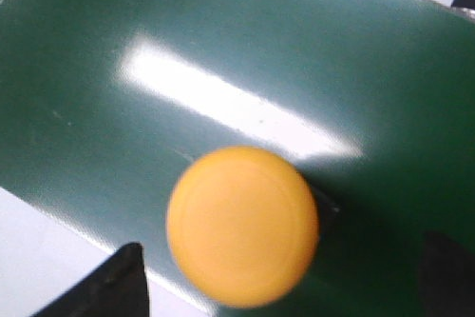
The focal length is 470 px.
I need the width of the yellow button. -> roughly 4 cm
